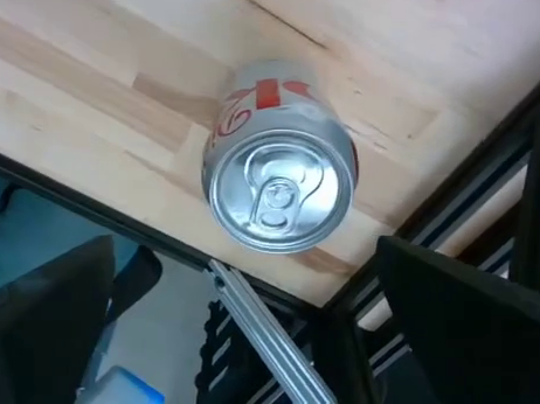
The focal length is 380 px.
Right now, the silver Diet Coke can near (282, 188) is 48 millimeters from the gripper tips.
